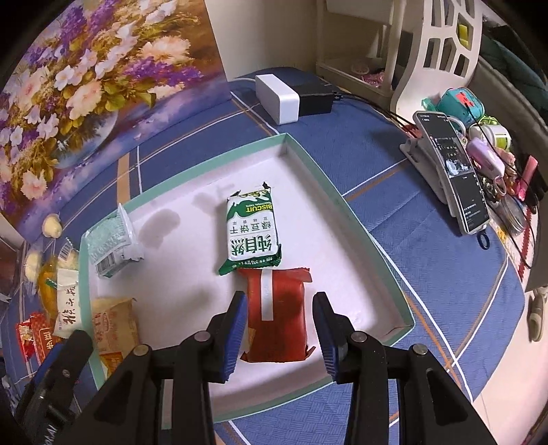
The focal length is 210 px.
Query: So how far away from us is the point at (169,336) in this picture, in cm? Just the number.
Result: 16.1
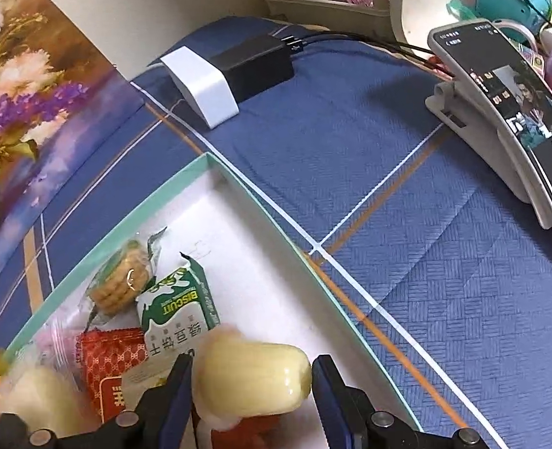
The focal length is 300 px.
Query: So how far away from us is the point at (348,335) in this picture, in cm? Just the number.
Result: 14.0
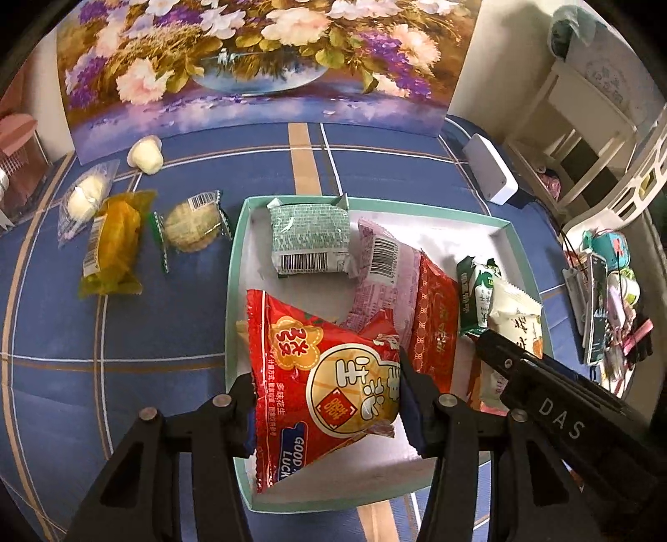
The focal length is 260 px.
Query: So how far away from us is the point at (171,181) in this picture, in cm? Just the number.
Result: 22.8
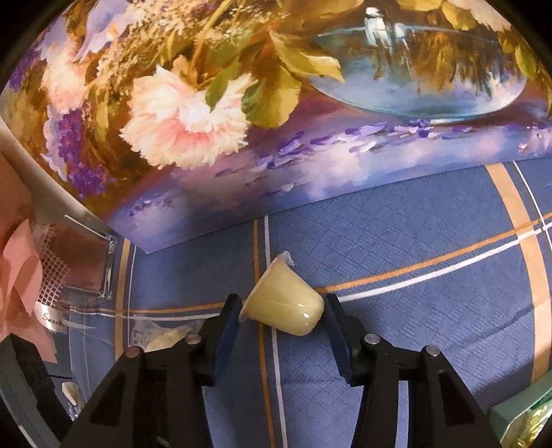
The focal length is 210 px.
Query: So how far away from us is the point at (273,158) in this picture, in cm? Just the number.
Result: 12.0
